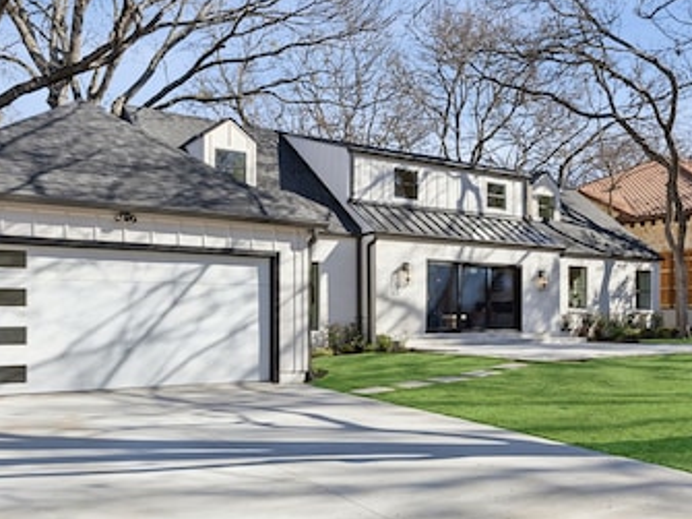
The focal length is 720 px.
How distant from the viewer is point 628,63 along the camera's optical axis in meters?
19.5

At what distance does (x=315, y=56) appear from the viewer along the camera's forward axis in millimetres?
23174

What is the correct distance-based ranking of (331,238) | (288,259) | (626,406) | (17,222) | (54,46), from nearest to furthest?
(626,406) → (17,222) → (288,259) → (331,238) → (54,46)

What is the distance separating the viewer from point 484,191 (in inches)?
763

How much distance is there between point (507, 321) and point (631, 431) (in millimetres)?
12210

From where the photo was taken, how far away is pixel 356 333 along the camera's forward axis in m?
15.7

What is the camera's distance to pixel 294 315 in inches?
413

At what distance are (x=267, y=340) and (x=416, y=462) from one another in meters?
5.48

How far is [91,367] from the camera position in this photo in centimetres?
927

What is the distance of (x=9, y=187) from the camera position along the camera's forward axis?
8830 mm

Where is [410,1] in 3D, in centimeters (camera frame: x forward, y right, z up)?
(734, 65, 255)

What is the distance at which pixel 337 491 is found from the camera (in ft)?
14.5

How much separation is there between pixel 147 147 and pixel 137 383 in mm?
3542

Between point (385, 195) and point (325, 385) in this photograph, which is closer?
point (325, 385)

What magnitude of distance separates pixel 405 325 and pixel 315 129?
14.8 m

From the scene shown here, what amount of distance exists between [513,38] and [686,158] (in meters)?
14.6

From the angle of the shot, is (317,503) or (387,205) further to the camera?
(387,205)

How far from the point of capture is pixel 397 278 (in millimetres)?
16341

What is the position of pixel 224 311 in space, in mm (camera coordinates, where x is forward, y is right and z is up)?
(10112, -1670, -731)

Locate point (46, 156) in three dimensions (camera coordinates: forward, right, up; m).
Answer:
(9.84, -3.89, 1.33)

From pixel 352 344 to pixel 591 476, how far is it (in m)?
10.6

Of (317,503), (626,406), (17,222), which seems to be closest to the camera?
(317,503)

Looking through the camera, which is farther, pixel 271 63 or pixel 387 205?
pixel 271 63
